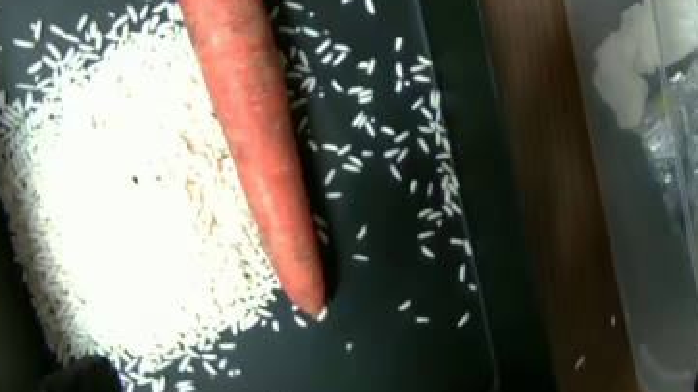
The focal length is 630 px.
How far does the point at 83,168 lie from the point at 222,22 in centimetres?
7.5

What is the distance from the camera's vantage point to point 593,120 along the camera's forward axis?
0.262 m

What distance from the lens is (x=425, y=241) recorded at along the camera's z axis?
0.261 meters

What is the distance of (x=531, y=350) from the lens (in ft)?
0.817

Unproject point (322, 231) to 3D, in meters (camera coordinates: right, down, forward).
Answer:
(-0.010, 0.014, 0.253)

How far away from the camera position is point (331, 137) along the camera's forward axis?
0.250 metres

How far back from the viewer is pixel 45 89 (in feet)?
0.766

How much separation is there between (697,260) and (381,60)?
0.139 metres

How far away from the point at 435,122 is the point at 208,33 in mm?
95

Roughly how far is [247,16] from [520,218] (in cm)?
12.4

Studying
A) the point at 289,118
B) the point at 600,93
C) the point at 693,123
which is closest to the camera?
the point at 693,123

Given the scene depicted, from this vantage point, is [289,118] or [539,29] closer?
[289,118]

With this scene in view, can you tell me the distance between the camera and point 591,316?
0.278 metres

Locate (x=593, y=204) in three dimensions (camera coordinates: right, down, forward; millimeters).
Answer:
(110, 4, 272)

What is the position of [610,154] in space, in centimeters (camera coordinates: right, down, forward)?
(11.3, -1.8, 25.9)

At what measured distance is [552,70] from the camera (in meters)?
0.262

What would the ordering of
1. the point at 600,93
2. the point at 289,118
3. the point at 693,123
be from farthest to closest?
the point at 600,93, the point at 289,118, the point at 693,123

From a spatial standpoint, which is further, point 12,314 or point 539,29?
point 539,29

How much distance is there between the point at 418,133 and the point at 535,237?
0.070 metres

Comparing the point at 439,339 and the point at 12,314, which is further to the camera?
the point at 439,339

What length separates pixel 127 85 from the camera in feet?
0.777

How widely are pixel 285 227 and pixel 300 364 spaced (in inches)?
2.47

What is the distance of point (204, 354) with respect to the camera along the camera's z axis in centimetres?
25.2
